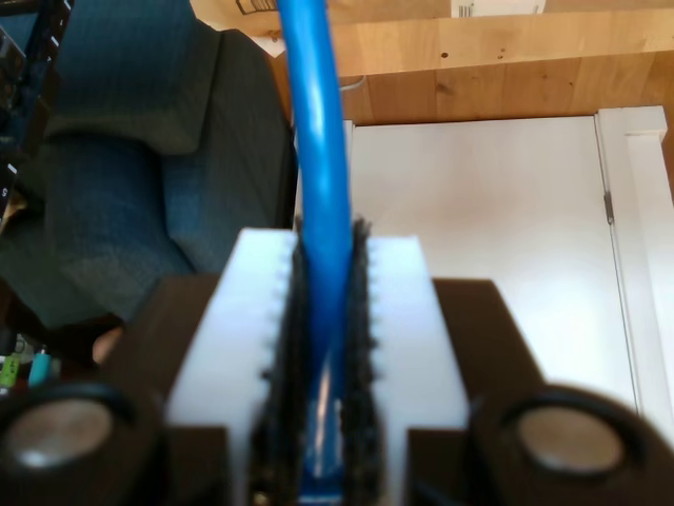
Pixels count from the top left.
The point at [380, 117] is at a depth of 2.17 m.
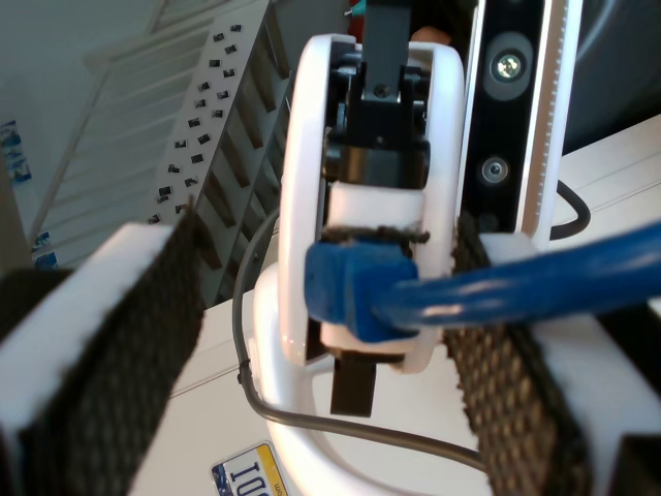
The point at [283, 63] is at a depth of 3.63 m.
